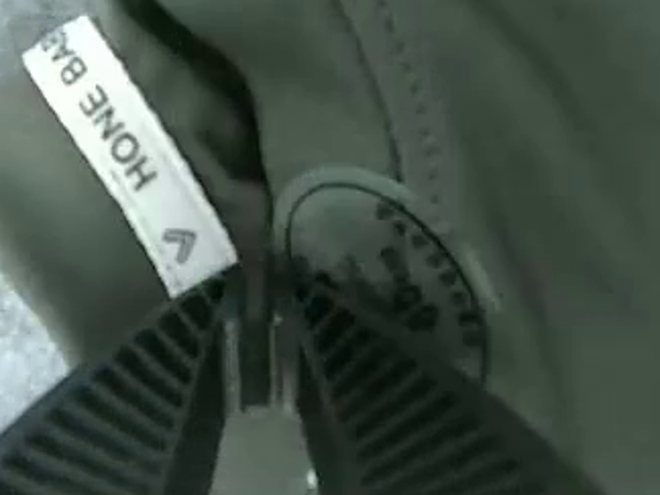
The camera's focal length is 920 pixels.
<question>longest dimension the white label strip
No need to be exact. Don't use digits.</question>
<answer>Forty millimetres</answer>
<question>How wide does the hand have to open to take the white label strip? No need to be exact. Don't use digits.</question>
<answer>Eleven millimetres</answer>
